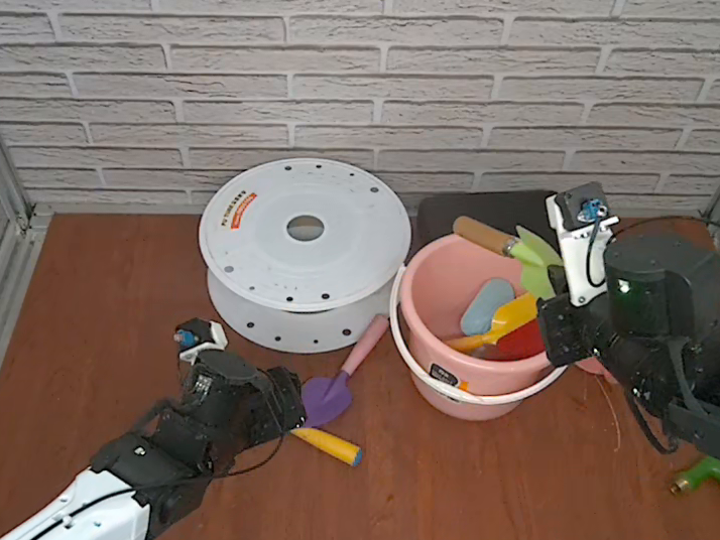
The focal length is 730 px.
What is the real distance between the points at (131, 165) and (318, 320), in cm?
41.3
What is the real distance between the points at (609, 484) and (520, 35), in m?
0.616
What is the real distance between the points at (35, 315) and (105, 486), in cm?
60.7
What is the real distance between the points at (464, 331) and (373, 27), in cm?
43.7
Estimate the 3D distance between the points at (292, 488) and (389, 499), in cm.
12.3
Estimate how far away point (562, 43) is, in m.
1.023
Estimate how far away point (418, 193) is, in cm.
123.2
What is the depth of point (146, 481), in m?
0.585
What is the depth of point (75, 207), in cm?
125.1
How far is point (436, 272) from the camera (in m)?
0.924
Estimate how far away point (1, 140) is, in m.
1.145
